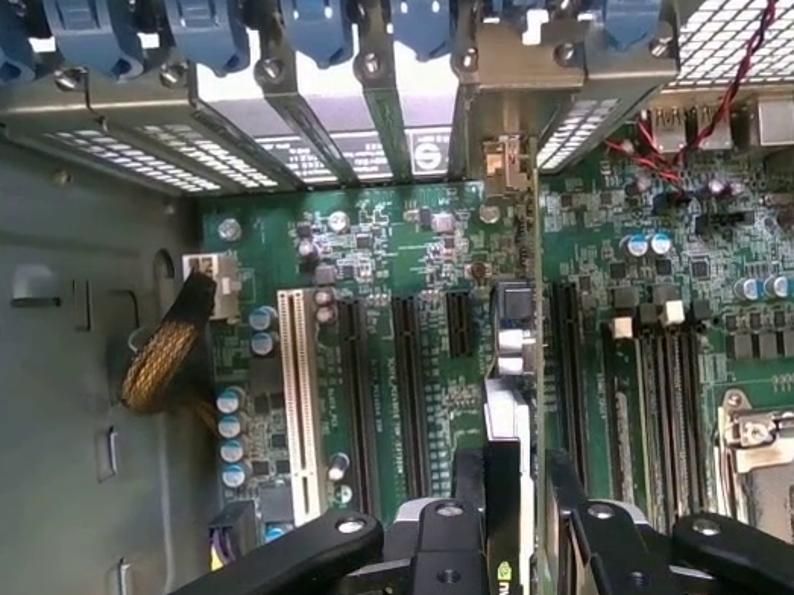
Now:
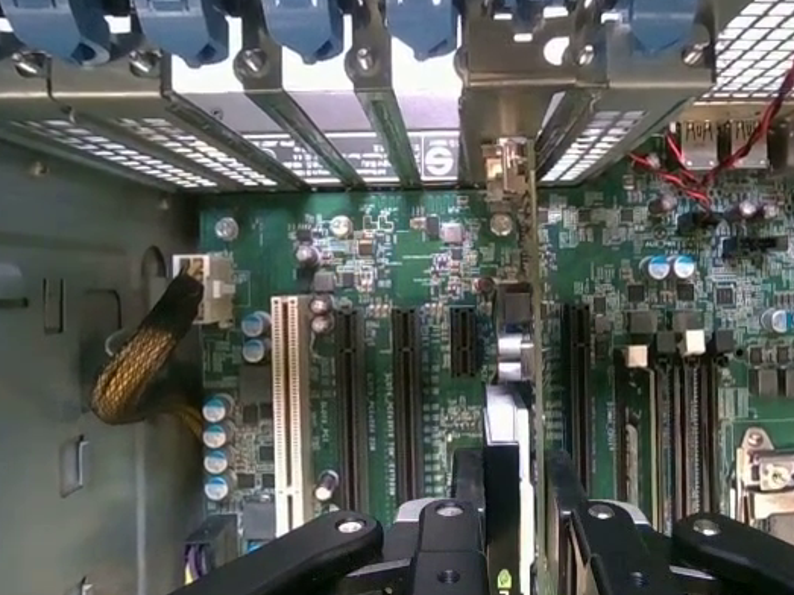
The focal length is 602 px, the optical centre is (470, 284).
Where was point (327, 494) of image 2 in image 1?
[339, 474]
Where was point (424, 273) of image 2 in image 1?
[419, 262]
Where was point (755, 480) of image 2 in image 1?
[736, 437]
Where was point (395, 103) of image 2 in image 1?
[397, 102]
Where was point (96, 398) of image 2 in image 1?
[126, 389]
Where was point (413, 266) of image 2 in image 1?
[409, 256]
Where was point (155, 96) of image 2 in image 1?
[184, 103]
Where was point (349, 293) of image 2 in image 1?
[350, 285]
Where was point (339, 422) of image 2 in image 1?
[347, 407]
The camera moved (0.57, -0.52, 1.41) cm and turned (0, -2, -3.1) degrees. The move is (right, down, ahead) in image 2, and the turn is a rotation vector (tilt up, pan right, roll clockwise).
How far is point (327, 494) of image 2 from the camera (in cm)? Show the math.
In image 1: (339, 474)
Lens distortion: small
With the camera's turn undone = (339, 474) rotated by (0, 2, 3.1) degrees = (351, 466)
Disparity in y = 466 - 494 = -28 px
Pixels from centre = 466 - 284 = 182 px
Depth = (focal length * move down - pixels from centre * move ahead) / disparity = (602 * (-0.52) - 182 * 1.41) / (-28) = (-313.04 - 256.62) / (-28) = -569.66 / (-28) = 20.3 cm
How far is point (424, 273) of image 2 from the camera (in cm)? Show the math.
In image 1: (419, 262)
Lens distortion: small
With the camera's turn undone = (419, 262) rotated by (0, 2, 3.1) degrees = (441, 260)
Disparity in x = 441 - 424 = 17 px
Pixels from centre = 441 - 470 = -29 px
Depth = (focal length * move right - pixels from centre * move ahead) / disparity = (602 * 0.57 - (-29) * 1.41) / 17 = (343.14 - (-40.89)) / 17 = 384.03 / 17 = 22.6 cm
